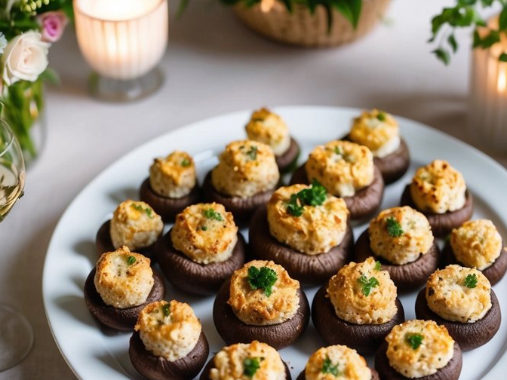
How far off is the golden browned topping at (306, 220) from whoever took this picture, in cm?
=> 101.1
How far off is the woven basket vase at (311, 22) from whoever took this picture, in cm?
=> 121.3
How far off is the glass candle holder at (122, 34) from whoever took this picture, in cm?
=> 114.2
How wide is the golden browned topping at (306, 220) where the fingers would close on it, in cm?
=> 4.5
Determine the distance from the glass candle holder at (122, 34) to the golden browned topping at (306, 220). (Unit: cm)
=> 24.2
